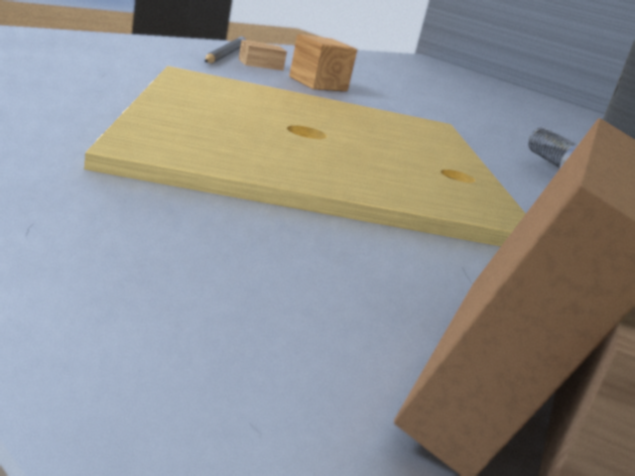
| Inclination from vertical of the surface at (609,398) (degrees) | 0° |
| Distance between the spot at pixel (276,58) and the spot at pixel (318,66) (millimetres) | 65mm |
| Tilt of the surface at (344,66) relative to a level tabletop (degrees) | 90° |
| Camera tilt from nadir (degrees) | 66° |
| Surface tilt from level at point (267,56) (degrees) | 90° |
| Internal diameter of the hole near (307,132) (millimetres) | 25mm |
